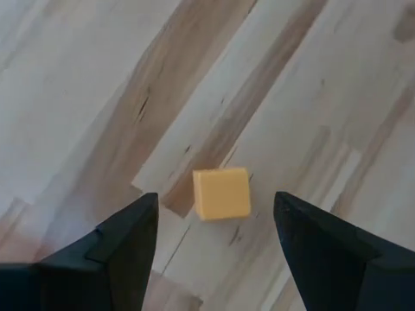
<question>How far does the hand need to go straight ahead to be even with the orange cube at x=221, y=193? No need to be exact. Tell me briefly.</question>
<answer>Still 5 cm.</answer>
